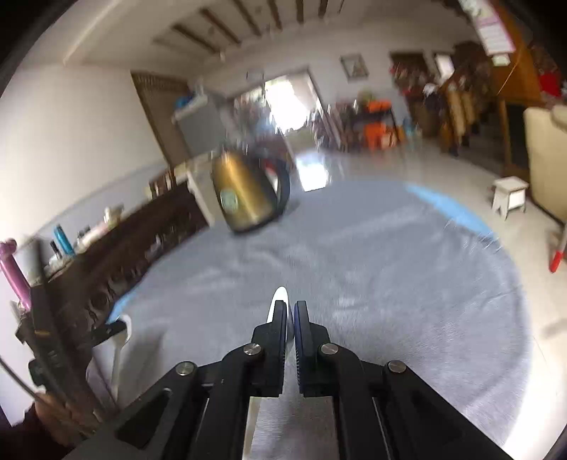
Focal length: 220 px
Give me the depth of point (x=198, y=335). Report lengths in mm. about 292 mm
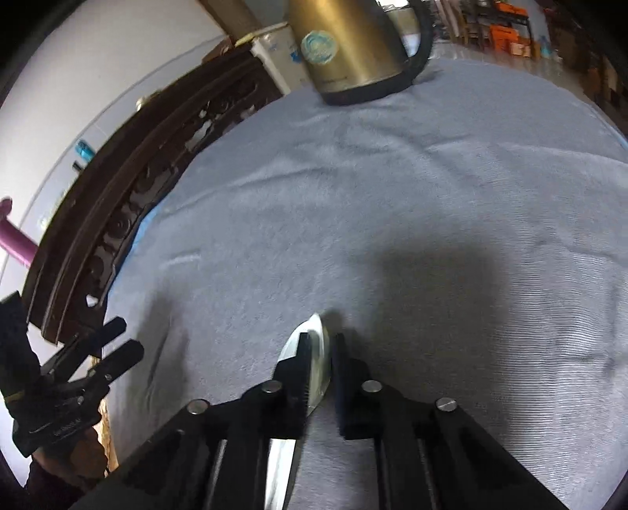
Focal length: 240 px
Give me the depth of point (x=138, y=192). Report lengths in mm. about 382 mm
